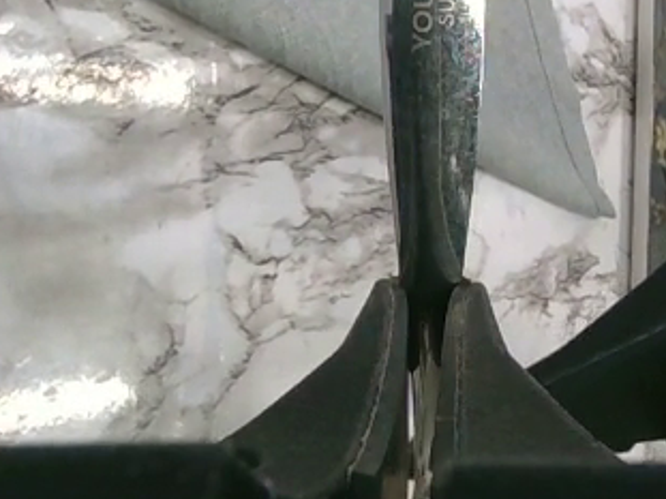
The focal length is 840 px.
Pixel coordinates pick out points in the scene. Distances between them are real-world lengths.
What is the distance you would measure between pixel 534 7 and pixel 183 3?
9.23 inches

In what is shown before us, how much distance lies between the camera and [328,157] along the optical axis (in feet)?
1.195

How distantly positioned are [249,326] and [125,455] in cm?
30.8

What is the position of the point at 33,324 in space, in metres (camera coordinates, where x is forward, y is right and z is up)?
(0.286, -0.093, -0.023)

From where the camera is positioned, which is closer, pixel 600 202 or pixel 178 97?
pixel 178 97

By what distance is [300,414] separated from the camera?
0.091 m

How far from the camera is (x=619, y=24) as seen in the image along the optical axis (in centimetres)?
52.7

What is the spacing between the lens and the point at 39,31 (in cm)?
27.7

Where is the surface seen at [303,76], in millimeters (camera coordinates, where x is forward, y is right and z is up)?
(350, -12, 72)

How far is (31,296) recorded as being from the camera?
0.932 ft

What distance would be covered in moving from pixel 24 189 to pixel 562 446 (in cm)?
23.5

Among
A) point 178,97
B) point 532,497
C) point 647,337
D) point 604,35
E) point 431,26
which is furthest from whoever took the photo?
point 604,35

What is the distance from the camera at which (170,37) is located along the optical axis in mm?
309

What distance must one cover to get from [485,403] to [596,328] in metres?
0.093

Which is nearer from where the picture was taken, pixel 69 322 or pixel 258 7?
pixel 69 322

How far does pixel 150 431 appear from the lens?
318 mm

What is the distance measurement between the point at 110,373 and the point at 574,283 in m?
0.306

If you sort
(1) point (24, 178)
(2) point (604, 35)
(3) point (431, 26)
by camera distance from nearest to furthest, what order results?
(3) point (431, 26) → (1) point (24, 178) → (2) point (604, 35)

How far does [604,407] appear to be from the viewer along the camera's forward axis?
183mm

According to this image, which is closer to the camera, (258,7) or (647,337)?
(647,337)

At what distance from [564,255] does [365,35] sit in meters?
0.213

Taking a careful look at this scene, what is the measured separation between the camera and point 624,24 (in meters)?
0.532

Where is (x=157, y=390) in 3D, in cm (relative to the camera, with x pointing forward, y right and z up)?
(31.8, -6.1, -5.0)
